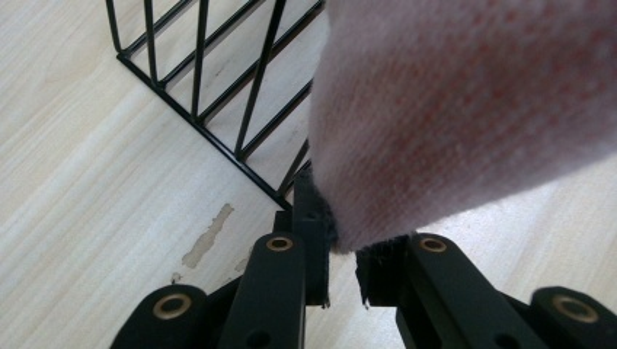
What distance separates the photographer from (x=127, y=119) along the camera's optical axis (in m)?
0.18

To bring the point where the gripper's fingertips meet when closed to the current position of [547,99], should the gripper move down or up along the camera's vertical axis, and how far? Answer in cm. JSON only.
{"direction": "up", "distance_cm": 1.9}

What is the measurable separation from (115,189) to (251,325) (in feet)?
0.52

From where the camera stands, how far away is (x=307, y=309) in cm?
16.4

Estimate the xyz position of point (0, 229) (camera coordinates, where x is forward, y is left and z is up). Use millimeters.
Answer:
(170, 167, -29)

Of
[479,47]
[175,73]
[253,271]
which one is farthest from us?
[175,73]

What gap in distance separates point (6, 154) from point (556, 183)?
0.32 meters

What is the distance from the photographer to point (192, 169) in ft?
0.58

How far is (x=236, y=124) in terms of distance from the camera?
18.4 cm

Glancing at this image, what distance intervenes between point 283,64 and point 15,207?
170 millimetres

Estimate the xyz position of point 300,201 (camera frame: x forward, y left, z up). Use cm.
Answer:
(9.0, 0.2, -0.8)

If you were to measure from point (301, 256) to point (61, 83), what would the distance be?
0.659 ft

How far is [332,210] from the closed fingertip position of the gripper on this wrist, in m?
0.03

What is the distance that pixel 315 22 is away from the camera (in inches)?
7.84

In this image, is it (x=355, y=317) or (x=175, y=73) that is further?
(x=175, y=73)

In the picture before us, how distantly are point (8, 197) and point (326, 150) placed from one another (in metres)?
0.20

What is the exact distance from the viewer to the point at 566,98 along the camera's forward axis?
45 mm

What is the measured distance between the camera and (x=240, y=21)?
7.78 inches

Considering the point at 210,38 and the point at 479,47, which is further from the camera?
the point at 210,38

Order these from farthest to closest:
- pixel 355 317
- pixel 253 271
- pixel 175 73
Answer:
pixel 175 73 → pixel 355 317 → pixel 253 271

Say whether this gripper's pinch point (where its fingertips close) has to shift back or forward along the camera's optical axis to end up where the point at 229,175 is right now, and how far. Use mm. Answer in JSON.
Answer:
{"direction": "forward", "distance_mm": 64}

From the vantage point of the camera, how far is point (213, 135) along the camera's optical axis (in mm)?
179

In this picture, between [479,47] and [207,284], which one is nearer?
[479,47]

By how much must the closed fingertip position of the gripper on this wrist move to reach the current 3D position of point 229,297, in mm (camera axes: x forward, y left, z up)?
(-47, 26, -18)

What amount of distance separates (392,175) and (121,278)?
16.4 centimetres

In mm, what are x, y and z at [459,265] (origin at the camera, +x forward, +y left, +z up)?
(66, -31, -19)

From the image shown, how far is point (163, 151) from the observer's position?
0.587ft
